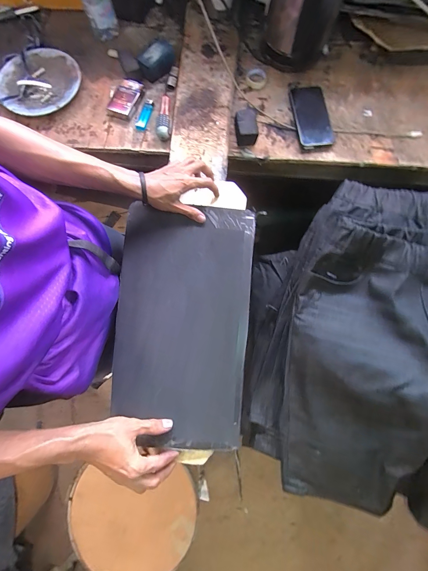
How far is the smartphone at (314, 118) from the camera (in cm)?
62.2
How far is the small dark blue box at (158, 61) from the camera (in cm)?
64.4
